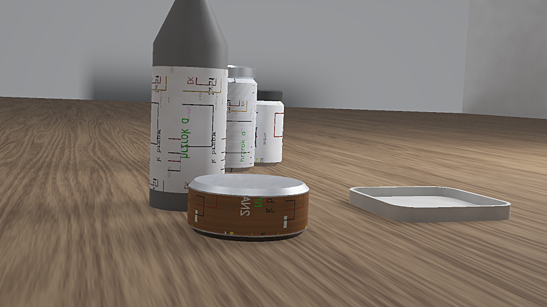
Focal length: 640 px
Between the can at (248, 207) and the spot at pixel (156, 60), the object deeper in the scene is the spot at pixel (156, 60).
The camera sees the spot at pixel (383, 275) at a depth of 351mm.
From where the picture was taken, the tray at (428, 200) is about 606mm away.
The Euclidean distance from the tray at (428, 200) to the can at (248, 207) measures 254mm.
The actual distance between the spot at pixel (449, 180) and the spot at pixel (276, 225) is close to 428mm.
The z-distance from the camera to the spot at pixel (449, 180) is 788mm.
